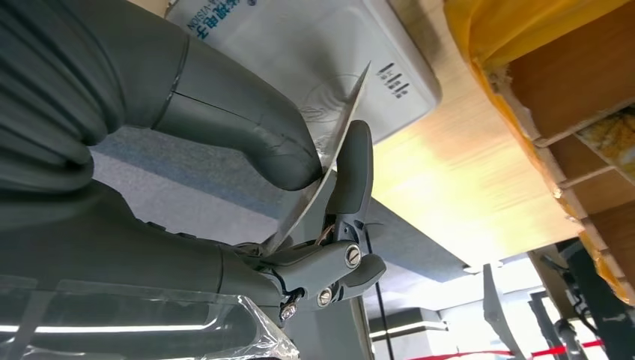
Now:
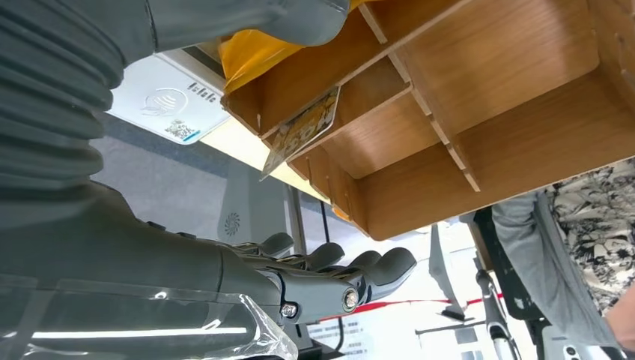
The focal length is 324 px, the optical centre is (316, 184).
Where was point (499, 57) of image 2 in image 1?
out of view
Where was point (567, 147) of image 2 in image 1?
out of view
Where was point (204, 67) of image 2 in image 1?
[407, 40]
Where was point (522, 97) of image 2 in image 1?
out of view
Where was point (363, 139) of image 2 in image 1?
out of view
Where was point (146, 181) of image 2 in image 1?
[192, 217]
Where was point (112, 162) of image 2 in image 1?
[162, 197]
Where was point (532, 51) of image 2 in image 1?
out of view
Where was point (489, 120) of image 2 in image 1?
out of view
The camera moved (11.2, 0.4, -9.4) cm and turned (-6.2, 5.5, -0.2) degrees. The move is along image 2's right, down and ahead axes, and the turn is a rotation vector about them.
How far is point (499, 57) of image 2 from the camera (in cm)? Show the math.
Match in image 1: out of view, so can't triangulate
Depth ≈ 21.4 cm
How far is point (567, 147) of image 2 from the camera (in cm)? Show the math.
Match in image 1: out of view, so can't triangulate
Depth ≈ 21.3 cm
